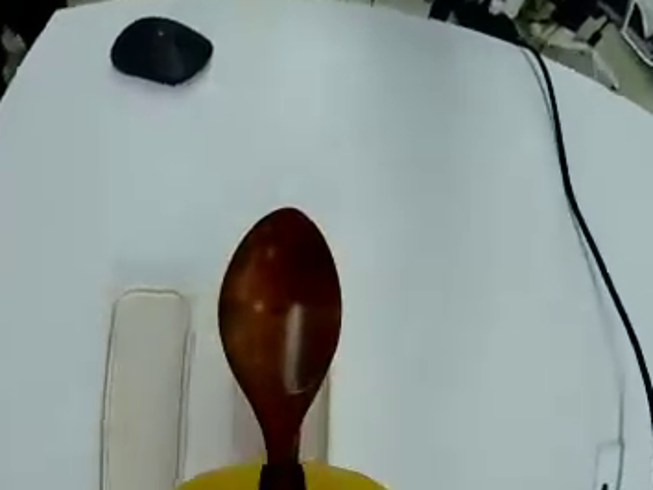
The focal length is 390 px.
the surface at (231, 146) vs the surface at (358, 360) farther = The surface at (231, 146)
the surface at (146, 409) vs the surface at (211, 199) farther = The surface at (211, 199)
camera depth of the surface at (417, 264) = 268 mm
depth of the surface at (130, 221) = 245 mm
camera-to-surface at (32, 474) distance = 168 mm
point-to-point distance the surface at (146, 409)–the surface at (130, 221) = 128 mm
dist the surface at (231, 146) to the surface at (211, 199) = 48 mm
